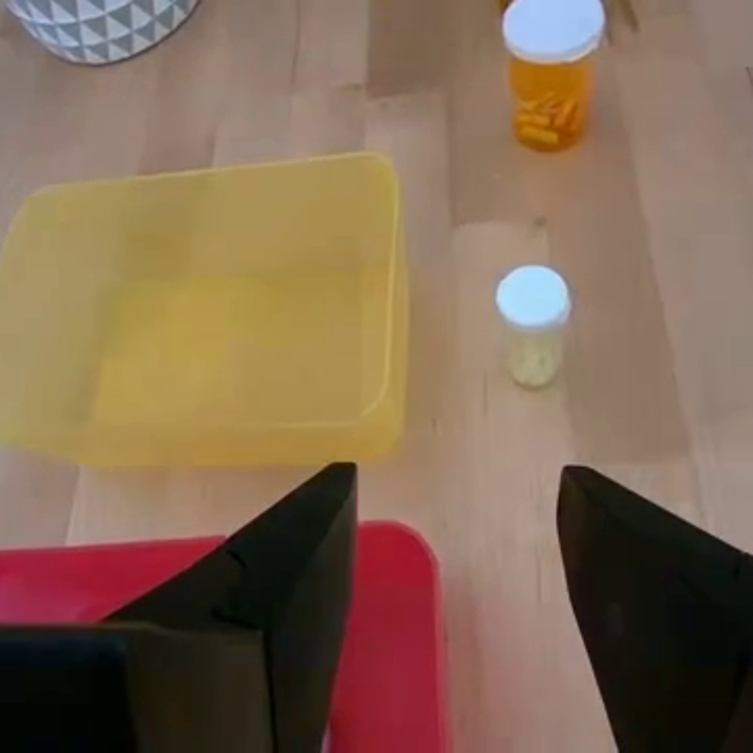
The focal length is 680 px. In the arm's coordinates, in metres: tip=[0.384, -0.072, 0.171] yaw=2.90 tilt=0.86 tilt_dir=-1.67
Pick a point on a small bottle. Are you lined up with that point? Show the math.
Small bottle: at (532, 325)
Where the gripper would land if it went straight down: (502, 648)
Offset right in the image ≈ 0.020 m
Offset up in the image ≈ 0.105 m
Image right, in the arm's axes = (cos(yaw), sin(yaw)) = (cos(2.90), sin(2.90)) = (-0.971, 0.239)
Image up, in the arm's axes = (-sin(yaw), cos(yaw)) = (-0.239, -0.971)
Move = offset right × image right + offset up × image up = 0.020 × (-0.971, 0.239) + 0.105 × (-0.239, -0.971) = (-0.045, -0.097) m
Goal = tip + move = (0.384, -0.072) + (-0.045, -0.097) = (0.339, -0.169) m
Length of the move = √((-0.045)² + (-0.097)²) = 0.107 m
Lined up (within 0.02 m)? 0.107 ≥ 0.02, so no
